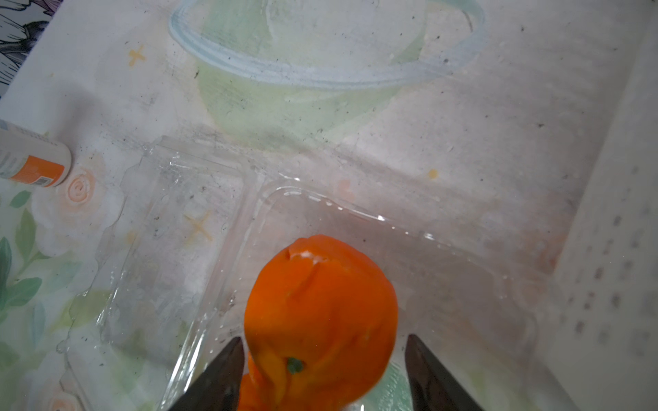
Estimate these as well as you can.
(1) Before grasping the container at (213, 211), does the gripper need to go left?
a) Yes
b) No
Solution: a
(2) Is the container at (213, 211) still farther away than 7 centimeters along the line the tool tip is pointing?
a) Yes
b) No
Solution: a
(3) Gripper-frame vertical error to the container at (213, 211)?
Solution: up: 0.8 centimeters
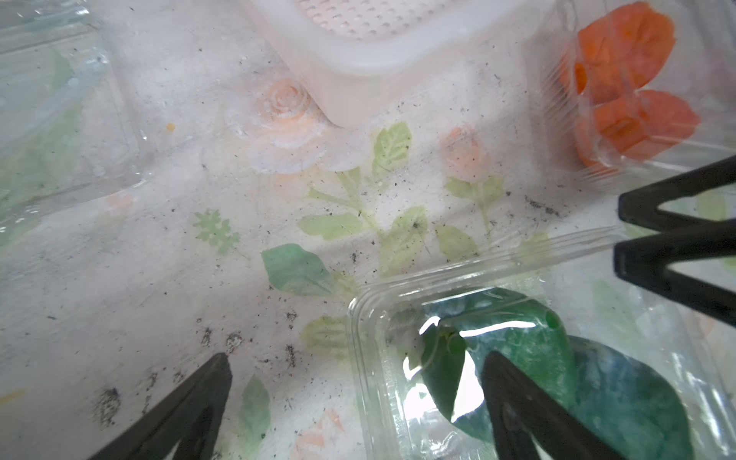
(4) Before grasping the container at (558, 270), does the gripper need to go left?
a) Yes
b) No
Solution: b
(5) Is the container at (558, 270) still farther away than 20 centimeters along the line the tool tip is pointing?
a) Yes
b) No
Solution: b
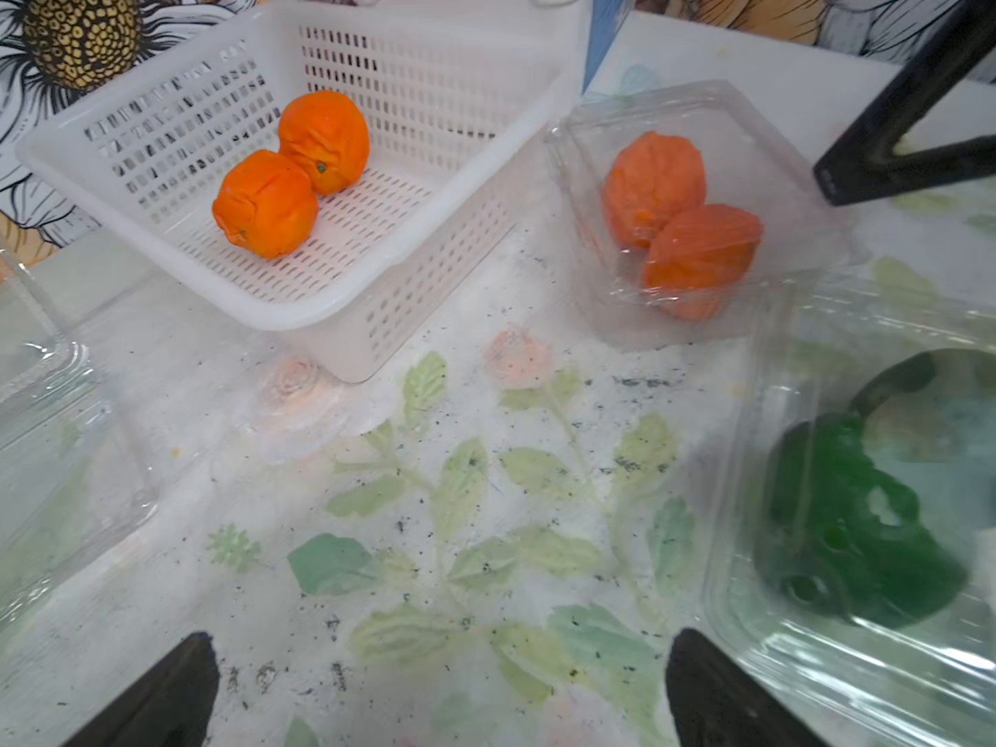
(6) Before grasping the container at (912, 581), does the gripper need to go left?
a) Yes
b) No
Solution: b
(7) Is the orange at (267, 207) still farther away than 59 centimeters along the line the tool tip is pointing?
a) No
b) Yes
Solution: a
